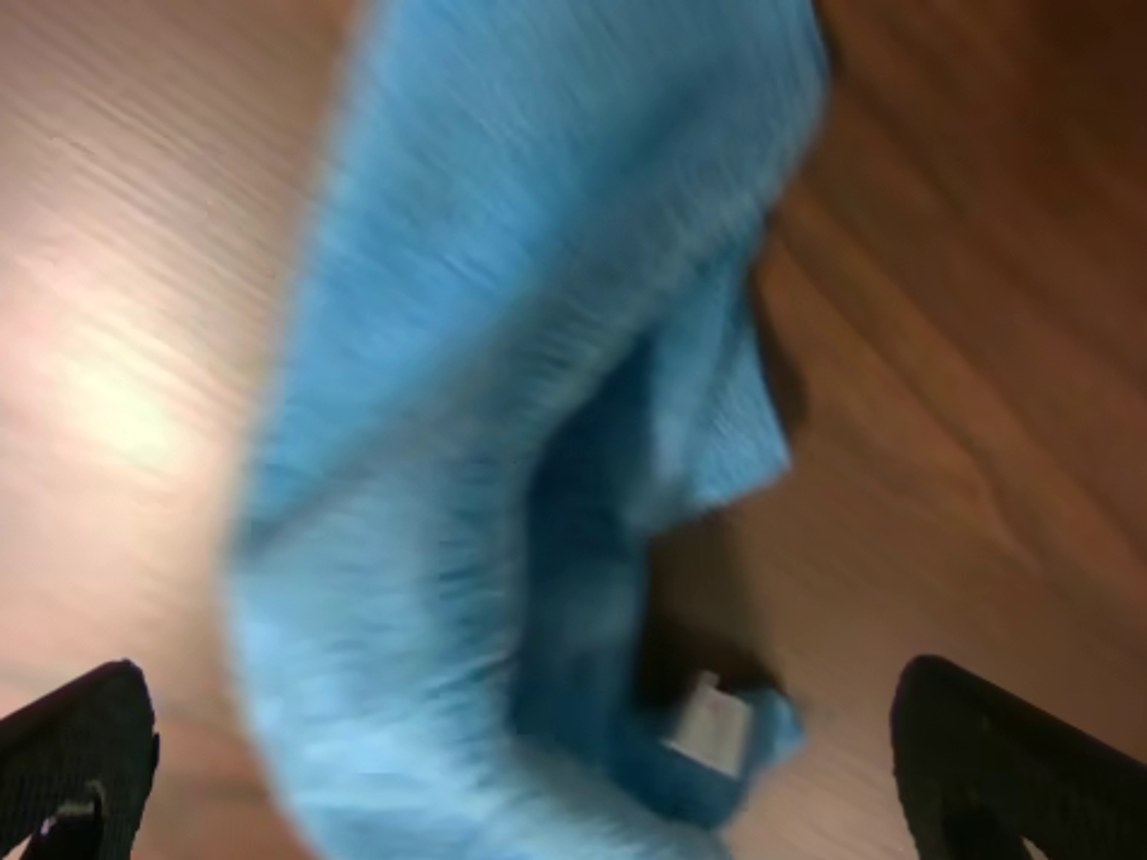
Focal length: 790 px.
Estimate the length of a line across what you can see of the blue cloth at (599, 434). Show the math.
Actual size ≈ 12.6 cm
Opposite edges: (266, 421), (782, 442)
Size in pixels = sqrt((782 - 266)^2 + (442 - 421)^2) = 516 px
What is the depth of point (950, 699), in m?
0.083
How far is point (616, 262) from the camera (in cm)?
16.4
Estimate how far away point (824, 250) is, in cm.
17.9
